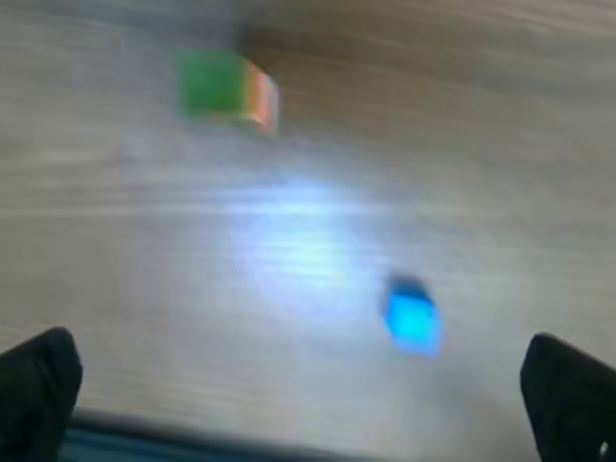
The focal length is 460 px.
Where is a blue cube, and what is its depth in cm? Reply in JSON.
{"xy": [411, 314], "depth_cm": 30.4}
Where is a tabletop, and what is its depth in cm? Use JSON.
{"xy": [21, 197], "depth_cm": 31.1}
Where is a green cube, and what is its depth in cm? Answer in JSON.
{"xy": [219, 84], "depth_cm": 21.9}
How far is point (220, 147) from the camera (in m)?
0.29
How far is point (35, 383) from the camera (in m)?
0.08
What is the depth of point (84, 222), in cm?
31.3
